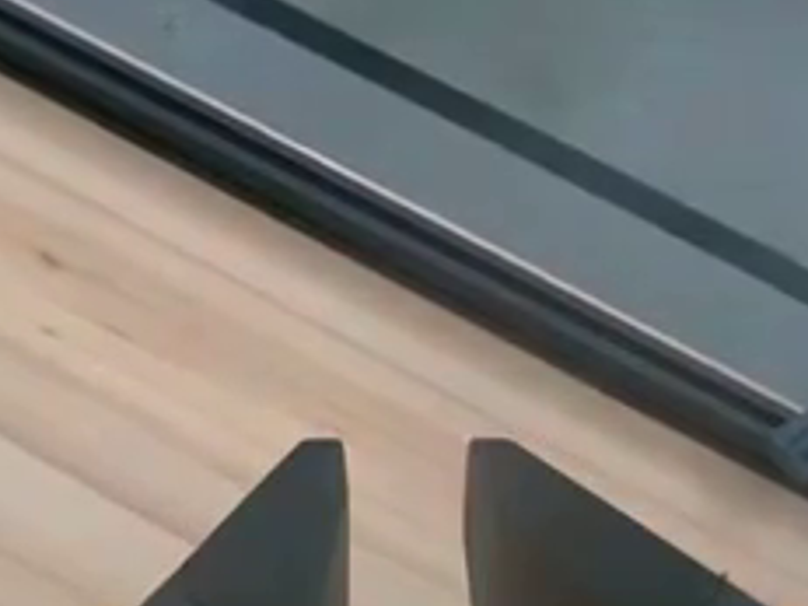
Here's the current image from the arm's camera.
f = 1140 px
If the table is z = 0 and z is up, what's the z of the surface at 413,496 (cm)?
0.0 cm
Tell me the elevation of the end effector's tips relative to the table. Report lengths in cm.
24.4 cm
